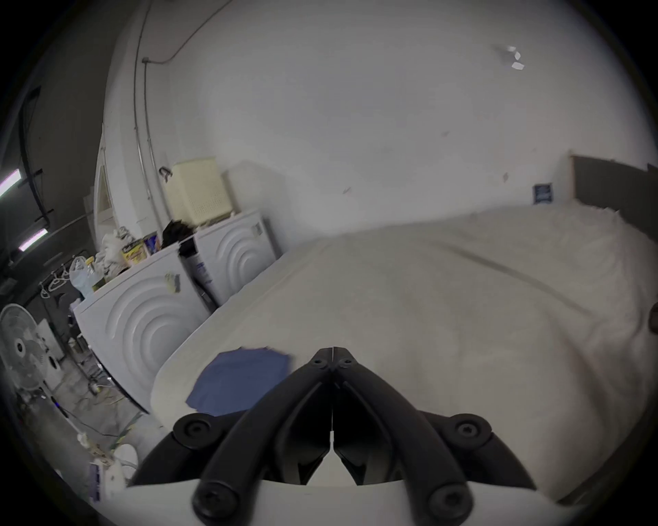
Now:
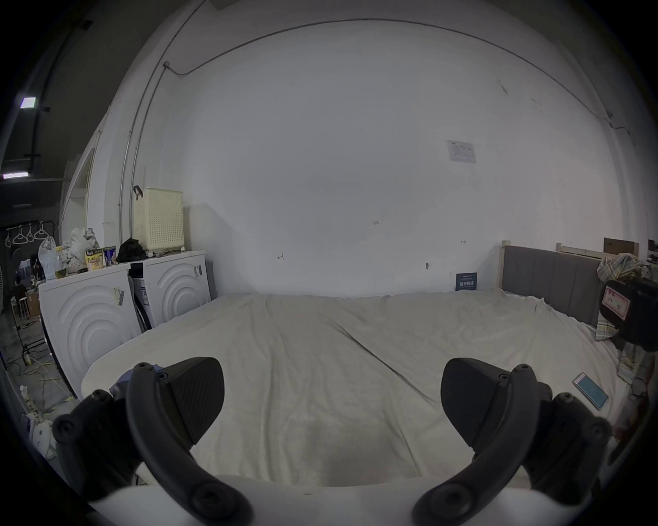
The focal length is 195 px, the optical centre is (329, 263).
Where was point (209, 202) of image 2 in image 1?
[248, 158]
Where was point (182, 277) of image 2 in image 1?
[241, 240]
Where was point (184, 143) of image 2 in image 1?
[199, 115]
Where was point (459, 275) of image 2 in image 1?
[535, 187]
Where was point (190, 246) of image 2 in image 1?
[239, 209]
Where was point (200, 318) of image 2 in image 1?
[277, 277]
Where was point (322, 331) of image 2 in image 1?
[433, 255]
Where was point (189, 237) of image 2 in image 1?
[235, 201]
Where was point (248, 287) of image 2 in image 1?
[317, 233]
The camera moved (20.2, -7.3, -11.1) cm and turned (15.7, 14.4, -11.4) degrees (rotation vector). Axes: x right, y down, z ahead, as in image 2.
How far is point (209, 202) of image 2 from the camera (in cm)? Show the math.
Same point in image 1: (248, 158)
Lens distortion: too large to triangulate
Estimated depth: about 135.6 cm
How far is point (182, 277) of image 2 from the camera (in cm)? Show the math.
Same point in image 1: (241, 240)
Lens distortion: too large to triangulate
Estimated depth: about 104.3 cm
